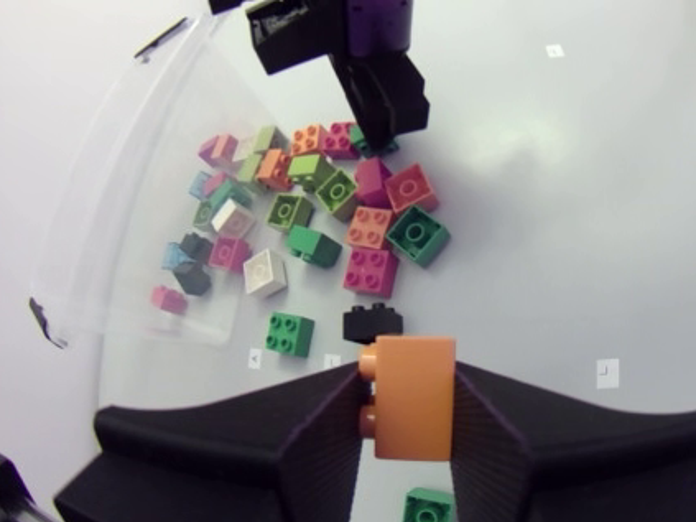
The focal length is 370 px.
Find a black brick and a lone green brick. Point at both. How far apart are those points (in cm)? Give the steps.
Black brick: at (372, 321), depth: about 24.2 cm
Lone green brick: at (426, 514), depth: about 20.4 cm
Gap across the image: about 12.9 cm
Depth gap = 24.2 - 20.4 = 3.8 cm
Straight-line distance = sqrt(gap across the image^2 + depth gap^2) = sqrt(12.9^2 + 3.8^2) = 13.4 cm
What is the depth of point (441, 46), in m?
0.340
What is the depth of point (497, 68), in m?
0.304
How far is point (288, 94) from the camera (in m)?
0.412
